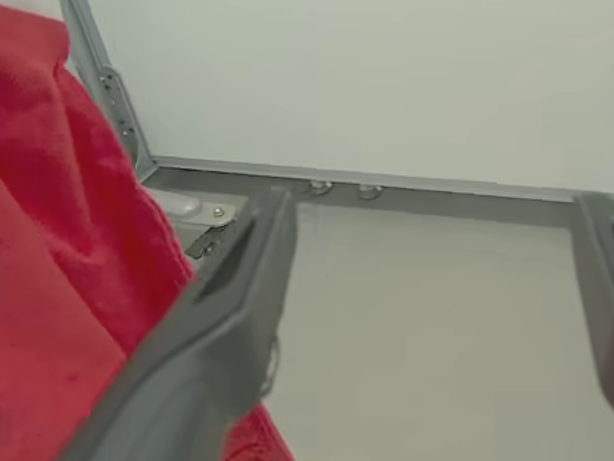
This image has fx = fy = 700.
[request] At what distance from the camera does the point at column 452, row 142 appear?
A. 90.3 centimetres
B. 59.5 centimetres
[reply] A
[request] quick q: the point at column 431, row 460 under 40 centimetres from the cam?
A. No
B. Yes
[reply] A
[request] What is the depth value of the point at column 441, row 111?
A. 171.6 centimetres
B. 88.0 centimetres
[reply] B
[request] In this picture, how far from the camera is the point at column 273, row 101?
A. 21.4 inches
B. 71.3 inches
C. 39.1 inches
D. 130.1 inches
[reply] C
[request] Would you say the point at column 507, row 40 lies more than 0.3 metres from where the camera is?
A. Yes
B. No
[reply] A
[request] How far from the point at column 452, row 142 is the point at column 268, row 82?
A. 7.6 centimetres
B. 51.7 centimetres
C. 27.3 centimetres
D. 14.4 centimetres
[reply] C
